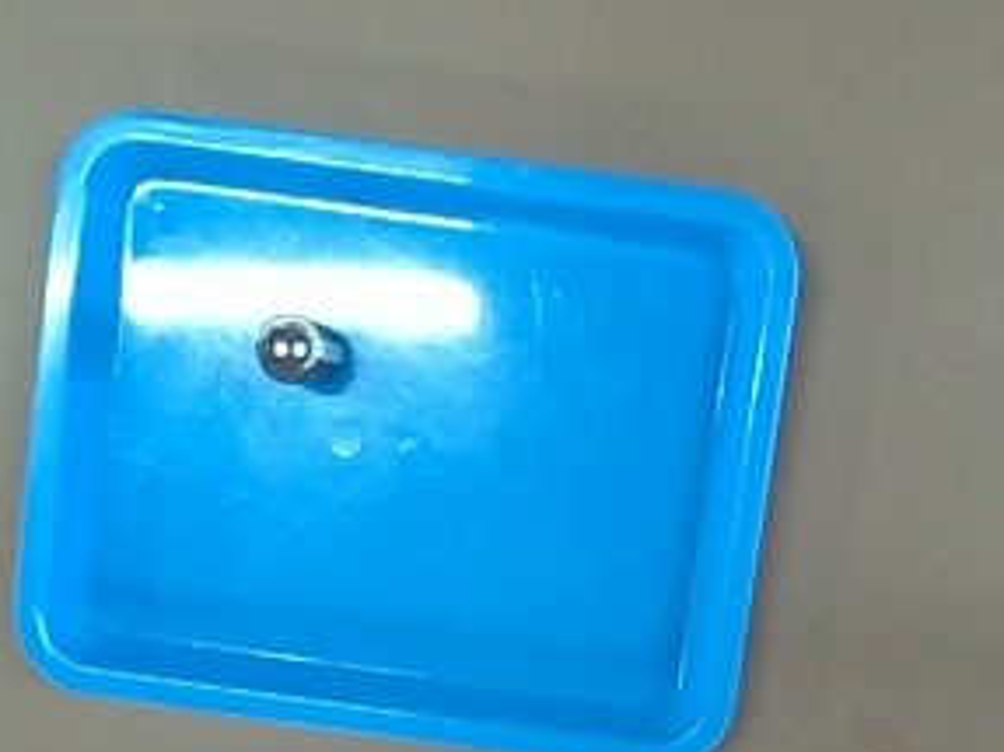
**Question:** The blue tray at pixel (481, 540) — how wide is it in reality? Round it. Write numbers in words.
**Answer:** thirty-three centimetres

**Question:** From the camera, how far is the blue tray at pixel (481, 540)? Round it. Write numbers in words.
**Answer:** sixty-four centimetres

